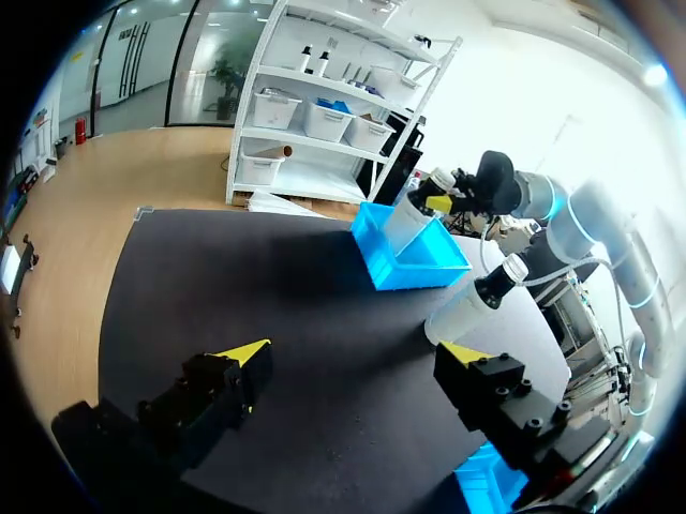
From the lens, the spot at pixel (420, 151) is about 169 centimeters away.
Relative to the camera, the spot at pixel (495, 104) sits at a depth of 171 centimeters.
The distance from the camera to the spot at pixel (444, 96) is 167 centimeters.
